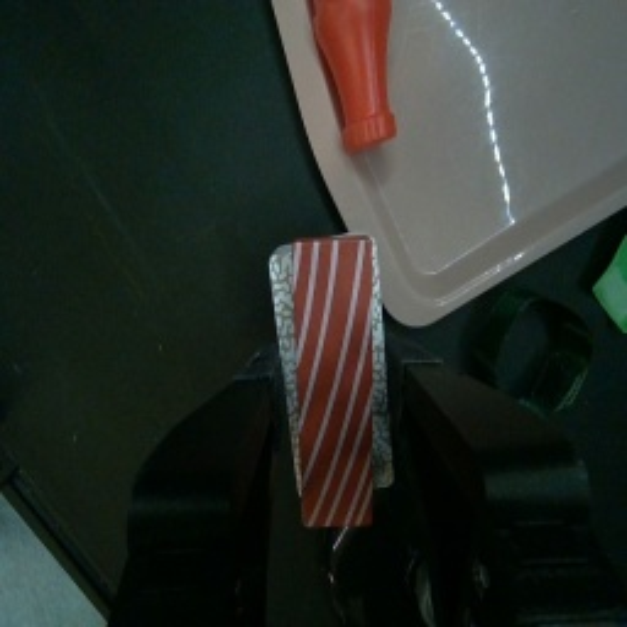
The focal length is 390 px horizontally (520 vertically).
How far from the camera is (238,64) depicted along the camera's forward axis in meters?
0.186

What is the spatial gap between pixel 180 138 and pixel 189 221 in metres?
0.031

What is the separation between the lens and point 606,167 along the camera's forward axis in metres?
0.210

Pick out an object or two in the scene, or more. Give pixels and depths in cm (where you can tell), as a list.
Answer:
- dark counter [123,221]
- salmon sushi [331,344]
- orange bottle-shaped toy [361,74]
- pink board [527,172]: 20.8 cm

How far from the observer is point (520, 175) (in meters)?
0.209

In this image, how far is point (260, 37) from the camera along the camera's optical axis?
0.604 ft

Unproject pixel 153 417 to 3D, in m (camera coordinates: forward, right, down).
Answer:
(0.209, -0.089, 0.043)

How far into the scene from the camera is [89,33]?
18.2 cm

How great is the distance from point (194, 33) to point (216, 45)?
0.037ft

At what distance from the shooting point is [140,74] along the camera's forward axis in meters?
0.185

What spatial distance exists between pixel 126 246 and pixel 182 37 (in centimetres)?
8.2

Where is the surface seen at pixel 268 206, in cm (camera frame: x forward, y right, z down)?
(19.5, -2.4, -4.0)

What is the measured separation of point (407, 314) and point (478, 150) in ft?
0.251

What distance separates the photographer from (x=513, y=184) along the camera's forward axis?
0.687 feet

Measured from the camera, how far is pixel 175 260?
19.7cm
